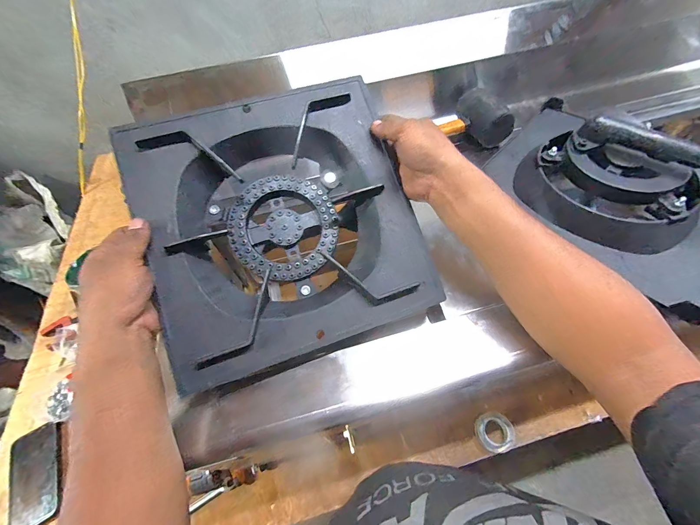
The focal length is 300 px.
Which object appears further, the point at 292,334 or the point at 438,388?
the point at 438,388

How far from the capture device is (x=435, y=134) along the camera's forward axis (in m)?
0.316

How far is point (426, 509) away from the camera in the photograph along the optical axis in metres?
0.277

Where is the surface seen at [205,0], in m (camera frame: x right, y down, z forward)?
(-0.408, -0.741, 0.852)

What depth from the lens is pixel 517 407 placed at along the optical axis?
1.898ft

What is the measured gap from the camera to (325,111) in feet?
1.191

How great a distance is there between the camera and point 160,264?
12.25 inches

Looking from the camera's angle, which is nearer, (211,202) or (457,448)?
(211,202)

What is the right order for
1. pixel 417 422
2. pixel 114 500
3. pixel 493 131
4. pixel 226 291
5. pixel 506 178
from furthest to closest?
pixel 417 422
pixel 493 131
pixel 506 178
pixel 226 291
pixel 114 500

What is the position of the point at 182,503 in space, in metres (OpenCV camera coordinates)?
(-0.152, 0.218, 0.274)

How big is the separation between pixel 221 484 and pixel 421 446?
353mm

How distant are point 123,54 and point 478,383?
1254 millimetres

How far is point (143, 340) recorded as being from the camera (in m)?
0.279

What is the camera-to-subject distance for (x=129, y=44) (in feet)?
2.841

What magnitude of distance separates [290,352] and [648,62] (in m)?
1.176

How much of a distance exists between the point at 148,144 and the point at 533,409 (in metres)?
0.736

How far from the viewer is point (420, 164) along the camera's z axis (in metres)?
0.319

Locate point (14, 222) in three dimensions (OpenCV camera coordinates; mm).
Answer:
(-1211, -143, 1087)

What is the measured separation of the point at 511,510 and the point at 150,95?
0.639m

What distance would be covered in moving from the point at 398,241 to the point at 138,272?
267mm

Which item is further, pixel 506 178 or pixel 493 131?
pixel 493 131

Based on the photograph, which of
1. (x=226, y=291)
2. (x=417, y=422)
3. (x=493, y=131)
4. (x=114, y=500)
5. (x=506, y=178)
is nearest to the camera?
(x=114, y=500)

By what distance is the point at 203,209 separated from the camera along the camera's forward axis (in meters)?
0.353
